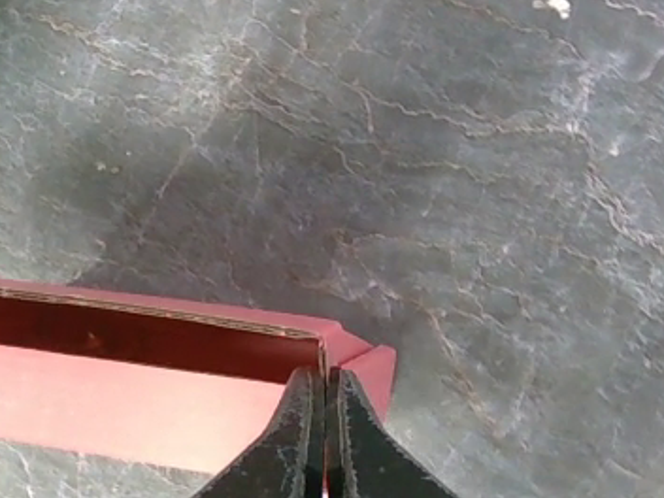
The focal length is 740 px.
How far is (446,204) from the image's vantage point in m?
0.235

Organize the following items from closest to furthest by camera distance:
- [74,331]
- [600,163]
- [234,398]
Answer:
1. [234,398]
2. [74,331]
3. [600,163]

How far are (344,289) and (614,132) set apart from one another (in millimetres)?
96

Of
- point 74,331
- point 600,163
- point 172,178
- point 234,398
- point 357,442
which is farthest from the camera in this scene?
point 172,178

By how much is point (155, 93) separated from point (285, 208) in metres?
0.058

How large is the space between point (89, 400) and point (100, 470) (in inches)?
4.46

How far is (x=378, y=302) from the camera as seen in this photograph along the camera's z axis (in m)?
0.241

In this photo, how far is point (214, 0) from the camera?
243 mm

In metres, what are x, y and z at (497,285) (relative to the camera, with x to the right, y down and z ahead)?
(0.052, 0.012, 0.234)

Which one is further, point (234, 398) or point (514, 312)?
point (514, 312)

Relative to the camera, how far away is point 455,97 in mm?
232

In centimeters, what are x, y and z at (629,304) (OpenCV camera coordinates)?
(9.3, 1.7, 22.8)

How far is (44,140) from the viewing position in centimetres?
25.6

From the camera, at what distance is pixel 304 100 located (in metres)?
0.240

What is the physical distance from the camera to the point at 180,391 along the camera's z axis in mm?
157

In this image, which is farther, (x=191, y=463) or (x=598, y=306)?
(x=598, y=306)

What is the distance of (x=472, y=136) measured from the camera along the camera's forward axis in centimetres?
23.2

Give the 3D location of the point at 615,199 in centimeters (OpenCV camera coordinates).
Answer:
(8.7, -1.5, 22.7)

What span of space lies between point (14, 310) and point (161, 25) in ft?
0.373

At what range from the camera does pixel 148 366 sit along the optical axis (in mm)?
158

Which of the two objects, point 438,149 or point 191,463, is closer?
point 191,463

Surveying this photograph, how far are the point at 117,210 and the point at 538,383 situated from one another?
15.2cm

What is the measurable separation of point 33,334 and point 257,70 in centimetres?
11.3
